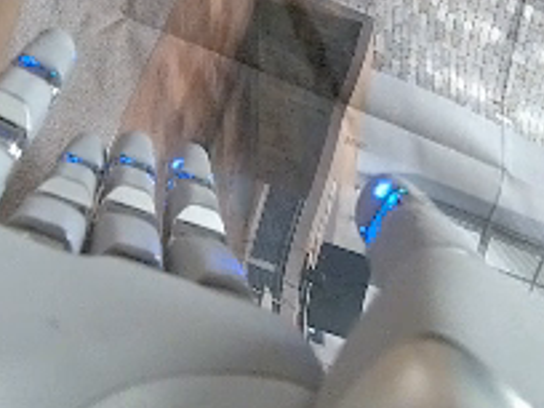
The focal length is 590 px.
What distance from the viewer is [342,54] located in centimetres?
56.6

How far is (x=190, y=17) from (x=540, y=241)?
0.410 metres

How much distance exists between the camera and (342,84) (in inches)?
22.43

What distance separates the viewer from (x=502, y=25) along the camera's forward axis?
622mm

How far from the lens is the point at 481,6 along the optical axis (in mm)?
615

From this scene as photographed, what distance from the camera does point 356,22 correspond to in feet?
1.863

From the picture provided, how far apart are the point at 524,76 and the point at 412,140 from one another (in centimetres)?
15.0

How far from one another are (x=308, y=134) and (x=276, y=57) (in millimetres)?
75

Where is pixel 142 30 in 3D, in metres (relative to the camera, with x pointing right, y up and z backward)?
(-0.120, 0.149, -0.523)

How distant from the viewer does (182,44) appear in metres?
0.534

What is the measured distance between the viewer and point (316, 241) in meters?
0.576

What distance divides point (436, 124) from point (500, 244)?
0.434 ft

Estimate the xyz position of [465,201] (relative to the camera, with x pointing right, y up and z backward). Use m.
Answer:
(0.193, 0.006, -0.612)

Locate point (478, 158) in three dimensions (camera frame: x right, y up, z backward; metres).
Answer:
(0.207, 0.046, -0.607)

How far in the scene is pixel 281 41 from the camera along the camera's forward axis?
55.3cm

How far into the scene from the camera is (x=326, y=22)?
1.837 ft
